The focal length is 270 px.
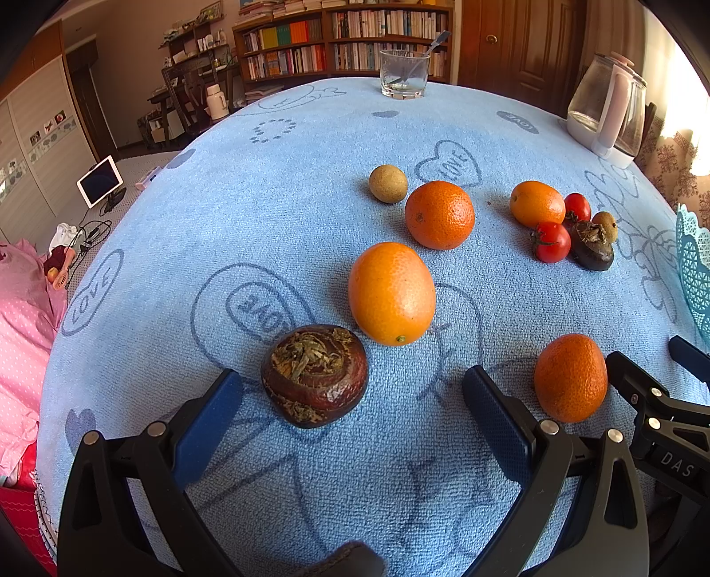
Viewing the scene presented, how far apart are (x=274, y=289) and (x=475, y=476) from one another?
0.13 m

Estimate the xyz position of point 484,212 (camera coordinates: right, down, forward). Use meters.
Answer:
(0.093, -0.057, 0.171)

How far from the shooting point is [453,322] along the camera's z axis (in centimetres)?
12.5

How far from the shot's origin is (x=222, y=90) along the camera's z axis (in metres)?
1.54

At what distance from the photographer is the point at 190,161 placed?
22.2cm

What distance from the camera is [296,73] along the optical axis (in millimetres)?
1549

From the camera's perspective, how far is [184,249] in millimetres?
156

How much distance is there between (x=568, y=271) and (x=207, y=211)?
259 mm

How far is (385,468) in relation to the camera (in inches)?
3.42

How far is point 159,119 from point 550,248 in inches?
145.35

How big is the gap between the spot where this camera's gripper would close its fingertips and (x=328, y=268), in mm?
51

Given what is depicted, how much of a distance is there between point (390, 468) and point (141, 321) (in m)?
0.15

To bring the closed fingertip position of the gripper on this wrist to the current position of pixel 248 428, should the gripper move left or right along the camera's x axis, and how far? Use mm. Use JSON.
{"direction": "left", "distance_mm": 42}

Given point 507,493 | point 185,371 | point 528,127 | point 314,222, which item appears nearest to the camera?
point 507,493

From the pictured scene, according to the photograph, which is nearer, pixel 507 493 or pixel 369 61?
pixel 507 493

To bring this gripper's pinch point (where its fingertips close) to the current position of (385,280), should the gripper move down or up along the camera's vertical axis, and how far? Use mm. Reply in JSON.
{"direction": "up", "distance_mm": 39}

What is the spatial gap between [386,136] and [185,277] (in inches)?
8.50

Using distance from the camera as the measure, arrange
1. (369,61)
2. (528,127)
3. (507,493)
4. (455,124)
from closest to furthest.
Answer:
(507,493)
(455,124)
(528,127)
(369,61)

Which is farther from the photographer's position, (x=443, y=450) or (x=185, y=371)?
(x=185, y=371)

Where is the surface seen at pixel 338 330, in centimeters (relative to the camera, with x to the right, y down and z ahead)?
(-0.5, 1.5, 10.6)

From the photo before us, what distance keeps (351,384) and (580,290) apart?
15.5cm

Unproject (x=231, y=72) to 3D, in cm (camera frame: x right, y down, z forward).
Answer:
(-98.8, -180.2, 151.9)

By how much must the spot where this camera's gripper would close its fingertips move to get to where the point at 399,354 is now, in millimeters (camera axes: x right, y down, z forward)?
(21, -8, -14)

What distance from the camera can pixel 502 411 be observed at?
0.07m

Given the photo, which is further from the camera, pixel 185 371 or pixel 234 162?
pixel 234 162

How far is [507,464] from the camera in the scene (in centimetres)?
6.4

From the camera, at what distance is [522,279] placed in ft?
0.45
